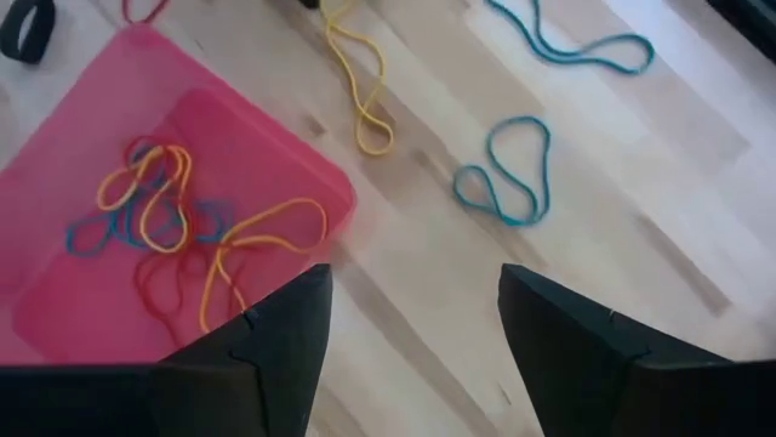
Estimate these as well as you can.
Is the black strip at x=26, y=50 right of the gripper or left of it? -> left
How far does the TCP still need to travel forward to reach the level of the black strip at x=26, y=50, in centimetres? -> 23.7 centimetres
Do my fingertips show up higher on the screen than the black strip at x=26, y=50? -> no
